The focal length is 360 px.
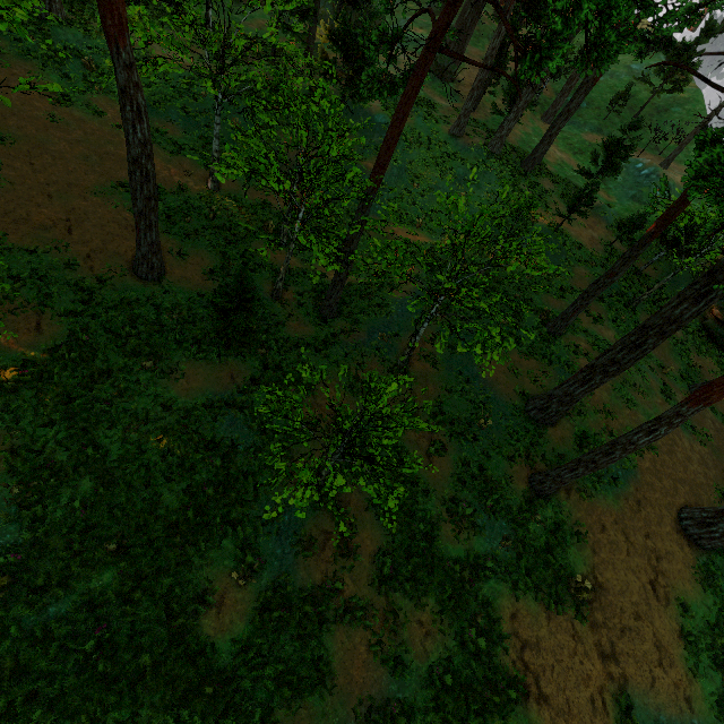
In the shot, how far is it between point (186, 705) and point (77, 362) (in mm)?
9470

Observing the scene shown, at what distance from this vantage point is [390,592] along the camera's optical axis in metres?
10.1

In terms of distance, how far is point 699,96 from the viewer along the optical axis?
43.0 meters

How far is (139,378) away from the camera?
37.1 ft

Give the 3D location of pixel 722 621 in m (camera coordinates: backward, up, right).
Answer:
(-12.52, -8.98, 12.46)

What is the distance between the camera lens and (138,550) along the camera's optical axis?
8984 millimetres

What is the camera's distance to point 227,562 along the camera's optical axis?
9469mm

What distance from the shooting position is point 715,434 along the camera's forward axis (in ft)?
60.8

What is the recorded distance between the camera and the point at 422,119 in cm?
2794

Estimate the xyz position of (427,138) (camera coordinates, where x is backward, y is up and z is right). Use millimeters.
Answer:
(-27344, 16876, 4913)

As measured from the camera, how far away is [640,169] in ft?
111

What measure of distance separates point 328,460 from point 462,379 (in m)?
10.1

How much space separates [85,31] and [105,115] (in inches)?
244

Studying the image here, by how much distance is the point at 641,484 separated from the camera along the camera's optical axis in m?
14.7

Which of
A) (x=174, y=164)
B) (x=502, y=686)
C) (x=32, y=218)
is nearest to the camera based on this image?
(x=502, y=686)

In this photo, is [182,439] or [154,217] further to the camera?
[154,217]

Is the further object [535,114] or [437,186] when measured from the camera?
[535,114]

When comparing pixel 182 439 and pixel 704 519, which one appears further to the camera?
pixel 704 519

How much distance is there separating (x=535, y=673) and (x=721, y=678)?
6.74m

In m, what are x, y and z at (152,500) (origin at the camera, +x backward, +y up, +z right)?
(-9.75, -3.73, -5.65)

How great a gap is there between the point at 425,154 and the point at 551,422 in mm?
21436

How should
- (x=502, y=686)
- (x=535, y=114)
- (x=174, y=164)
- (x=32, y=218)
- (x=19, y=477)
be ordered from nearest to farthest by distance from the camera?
(x=19, y=477)
(x=502, y=686)
(x=32, y=218)
(x=174, y=164)
(x=535, y=114)

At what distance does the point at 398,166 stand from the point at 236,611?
2610 centimetres
